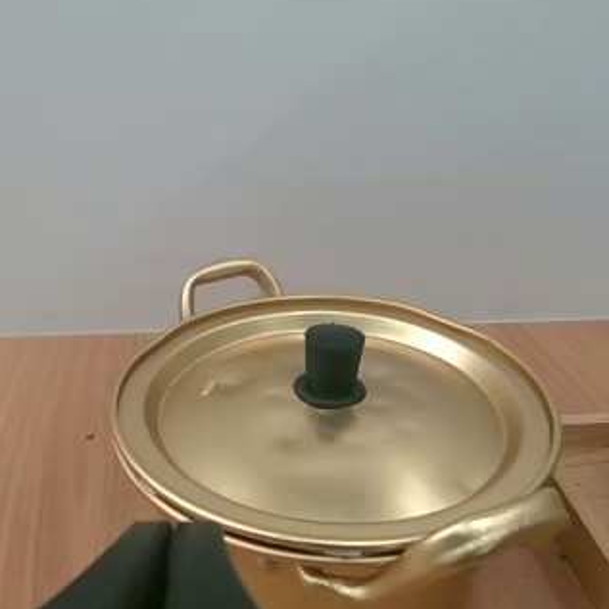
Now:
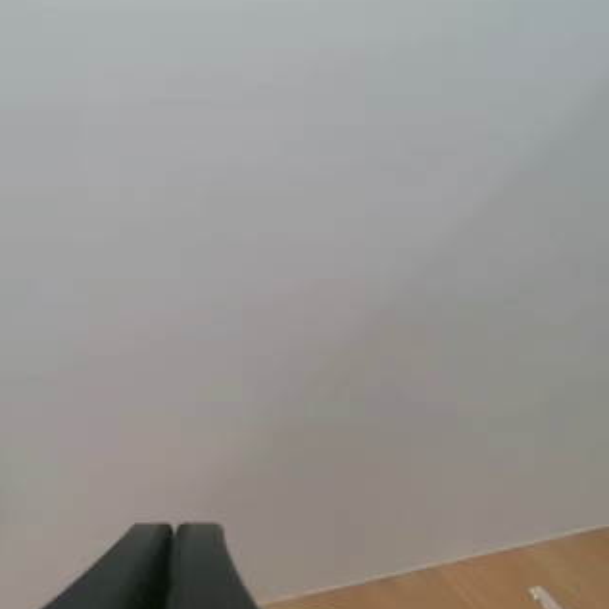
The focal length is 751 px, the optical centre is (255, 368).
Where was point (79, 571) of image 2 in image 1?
[63, 234]
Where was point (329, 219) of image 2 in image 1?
out of view
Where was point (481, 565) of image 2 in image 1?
[580, 330]
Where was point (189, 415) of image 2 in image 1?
[243, 25]
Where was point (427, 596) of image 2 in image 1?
[508, 350]
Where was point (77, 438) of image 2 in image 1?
[82, 29]
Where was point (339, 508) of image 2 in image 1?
[418, 214]
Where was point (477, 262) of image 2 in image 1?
out of view
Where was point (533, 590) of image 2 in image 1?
out of view
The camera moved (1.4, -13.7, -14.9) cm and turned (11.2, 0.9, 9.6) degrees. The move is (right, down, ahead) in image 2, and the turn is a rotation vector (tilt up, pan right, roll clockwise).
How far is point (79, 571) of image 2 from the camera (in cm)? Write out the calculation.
In image 1: (63, 234)
Lens distortion: small
Corrected for the turn = (63, 234) rotated by (-11.2, -0.9, -9.6) degrees = (45, 416)
Disparity in y = 416 - 571 = -155 px
Pixels from centre = 416 - 368 = 48 px
Depth = (focal length * move down - pixels from centre * move ahead) / disparity = (751 * (-13.7) - 48 * (-14.9)) / (-155) = (-10288.7 - (-715.2)) / (-155) = -9573.5 / (-155) = 61.8 cm
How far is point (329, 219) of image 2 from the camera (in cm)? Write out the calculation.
In image 1: out of view, so can't triangulate
Estimated depth ~ 54.9 cm
